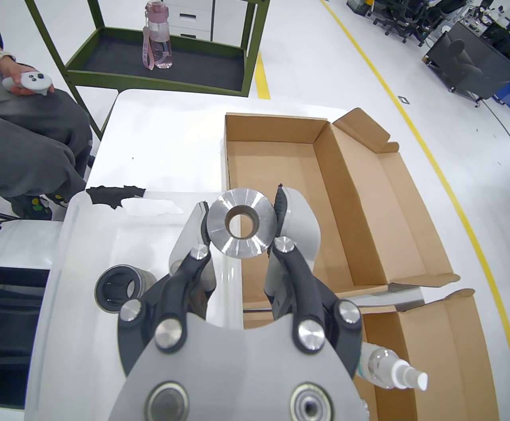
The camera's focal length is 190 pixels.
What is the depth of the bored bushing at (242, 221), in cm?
11.1
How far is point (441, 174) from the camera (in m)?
1.408
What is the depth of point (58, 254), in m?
0.190
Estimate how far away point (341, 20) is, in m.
2.463
